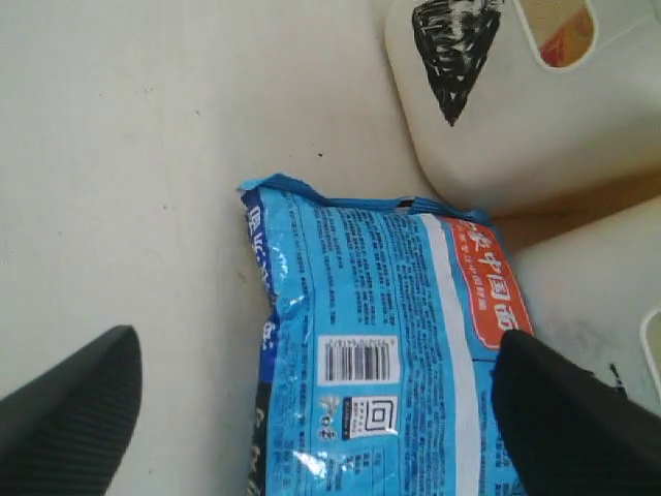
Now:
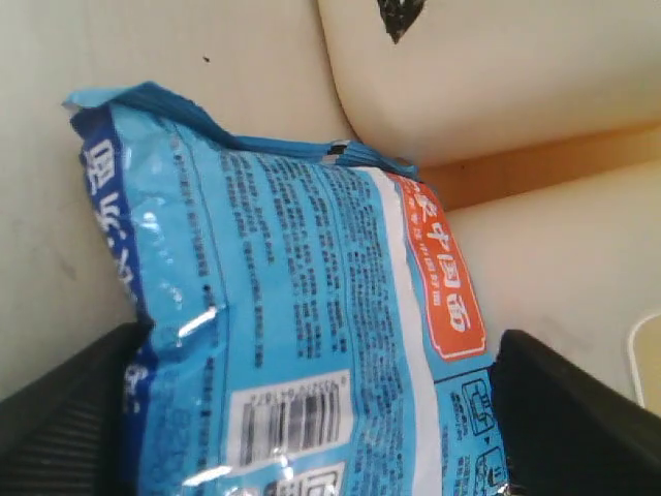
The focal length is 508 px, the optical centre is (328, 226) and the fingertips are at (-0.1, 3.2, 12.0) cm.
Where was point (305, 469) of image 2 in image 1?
[369, 394]
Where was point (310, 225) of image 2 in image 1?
[368, 248]
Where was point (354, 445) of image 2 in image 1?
[404, 387]
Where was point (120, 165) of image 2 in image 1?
[262, 218]
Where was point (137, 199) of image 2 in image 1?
[271, 235]
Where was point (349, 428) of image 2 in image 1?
[397, 374]
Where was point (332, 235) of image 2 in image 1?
[384, 254]
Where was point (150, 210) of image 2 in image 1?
[276, 240]
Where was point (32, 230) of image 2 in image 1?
[224, 255]
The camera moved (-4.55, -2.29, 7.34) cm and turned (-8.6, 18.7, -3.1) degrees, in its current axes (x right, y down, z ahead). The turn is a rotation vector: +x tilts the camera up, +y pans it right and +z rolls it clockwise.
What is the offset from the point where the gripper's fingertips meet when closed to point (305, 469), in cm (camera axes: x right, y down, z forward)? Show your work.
In image 1: (369, 394)
Lens distortion: small
With the camera's turn undone = (369, 394) rotated by (8.6, -18.7, 3.1) degrees = (195, 313)
Disparity in y = 313 - 469 = -156 px
Pixels from centre = 313 - 226 = 87 px
Depth = (focal length * move down - pixels from centre * move ahead) / disparity = (508 * (-2.29) - 87 * 7.34) / (-156) = (-1163.32 - 638.58) / (-156) = -1801.9 / (-156) = 11.6 cm
Right of the camera = (x - centre x) * depth / focal length = (305 - 328) * 11.6 / 508 = -0.5 cm
Down from the camera = (y - centre y) * depth / focal length = (469 - 226) * 11.6 / 508 = 5.5 cm
Offset = (right, down, depth) - fingertips = (-0.5, 5.5, 11.6) - (-0.1, 3.2, 12.0) = (-0.4, 2.3, -0.4) cm
Would the fingertips close on that exact spot? no
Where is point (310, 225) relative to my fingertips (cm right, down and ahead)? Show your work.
In image 1: (368, 248)
Lens distortion: small
With the camera's turn undone = (368, 248) rotated by (8.6, -18.7, 3.1) degrees = (200, 168)
Disparity in x = 200 - 310 = -110 px
Pixels from centre = 200 - 328 = -128 px
Depth = (focal length * move right - pixels from centre * move ahead) / disparity = (508 * (-4.55) - (-128) * 7.34) / (-110) = (-2311.4 - (-939.52)) / (-110) = -1371.88 / (-110) = 12.5 cm
Right of the camera = (x - centre x) * depth / focal length = (310 - 328) * 12.5 / 508 = -0.4 cm
Down from the camera = (y - centre y) * depth / focal length = (225 - 226) * 12.5 / 508 = 0.0 cm
Offset = (right, down, depth) - fingertips = (-0.4, 0.0, 12.5) - (-0.1, 3.2, 12.0) = (-0.3, -3.2, 0.5) cm
Would the fingertips close on that exact spot? no
